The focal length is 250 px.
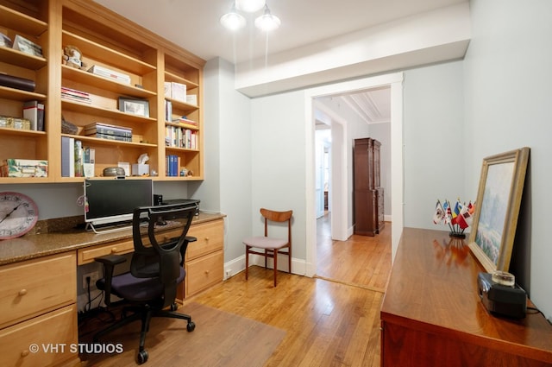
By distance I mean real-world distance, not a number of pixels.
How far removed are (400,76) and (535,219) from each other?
2009mm

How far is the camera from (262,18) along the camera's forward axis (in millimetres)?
2004

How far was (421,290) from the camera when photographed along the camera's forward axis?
1.04 metres

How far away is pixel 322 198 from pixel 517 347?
24.5 ft

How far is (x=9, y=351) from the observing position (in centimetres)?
137

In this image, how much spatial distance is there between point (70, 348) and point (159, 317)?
2.04 ft

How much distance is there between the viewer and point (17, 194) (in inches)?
74.5

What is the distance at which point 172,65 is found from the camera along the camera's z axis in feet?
9.77

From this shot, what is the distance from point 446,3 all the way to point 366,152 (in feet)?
10.5

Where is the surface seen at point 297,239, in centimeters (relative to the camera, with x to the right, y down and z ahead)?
(28, 71, 316)

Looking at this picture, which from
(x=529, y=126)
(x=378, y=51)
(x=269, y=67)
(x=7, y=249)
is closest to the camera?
(x=529, y=126)

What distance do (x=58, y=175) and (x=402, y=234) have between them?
9.09 ft

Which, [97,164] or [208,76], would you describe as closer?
[97,164]

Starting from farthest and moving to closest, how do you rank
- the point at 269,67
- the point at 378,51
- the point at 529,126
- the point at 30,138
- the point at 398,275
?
1. the point at 269,67
2. the point at 378,51
3. the point at 30,138
4. the point at 398,275
5. the point at 529,126

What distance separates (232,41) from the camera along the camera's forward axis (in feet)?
8.62

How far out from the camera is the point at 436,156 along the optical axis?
2.36 metres

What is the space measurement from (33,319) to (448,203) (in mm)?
3091

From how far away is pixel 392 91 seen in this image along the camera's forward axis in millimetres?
2553

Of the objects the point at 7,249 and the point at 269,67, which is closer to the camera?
the point at 7,249

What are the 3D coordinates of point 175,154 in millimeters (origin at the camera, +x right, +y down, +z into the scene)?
(-1240, -362, 3092)

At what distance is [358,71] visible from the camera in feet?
8.57

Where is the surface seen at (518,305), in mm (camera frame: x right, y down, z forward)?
(765, 383, 790)

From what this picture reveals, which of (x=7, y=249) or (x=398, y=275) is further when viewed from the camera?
(x=7, y=249)
